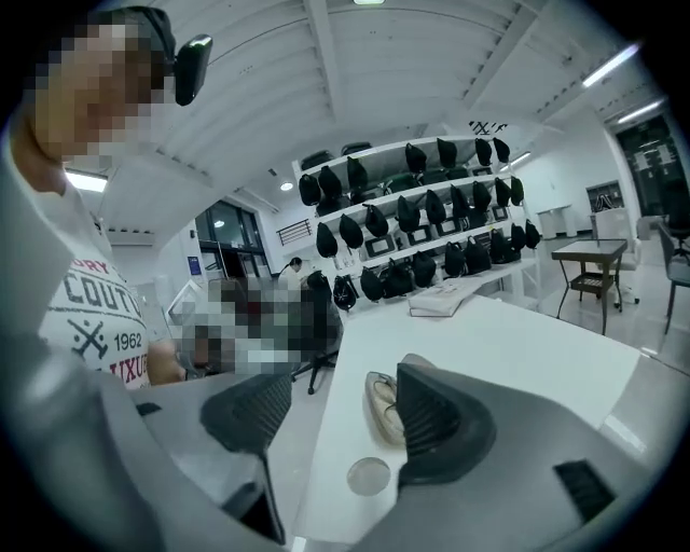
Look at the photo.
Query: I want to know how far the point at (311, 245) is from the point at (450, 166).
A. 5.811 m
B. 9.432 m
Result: A
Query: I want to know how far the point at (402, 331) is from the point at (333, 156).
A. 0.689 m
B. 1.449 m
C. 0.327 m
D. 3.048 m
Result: B
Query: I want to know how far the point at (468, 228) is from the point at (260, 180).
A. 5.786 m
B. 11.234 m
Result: A
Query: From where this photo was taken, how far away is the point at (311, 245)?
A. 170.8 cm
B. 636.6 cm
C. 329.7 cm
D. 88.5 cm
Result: B
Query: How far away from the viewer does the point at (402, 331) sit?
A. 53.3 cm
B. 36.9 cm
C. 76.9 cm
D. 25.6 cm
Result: A
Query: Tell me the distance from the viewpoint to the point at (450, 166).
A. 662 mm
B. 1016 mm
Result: B
